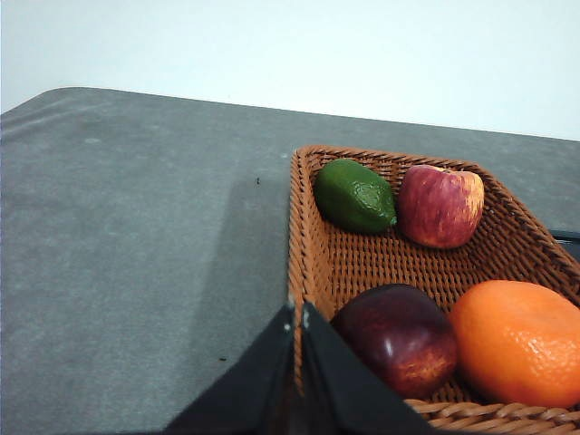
Is the width of the red apple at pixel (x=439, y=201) smaller than 0.09 metres?

Yes.

With respect to the camera, is the red apple moved farther or closer when it's brought to the orange at pixel (x=517, y=328)?

closer

Against the red apple, is the orange at pixel (x=517, y=328) down or up in the picture?

down

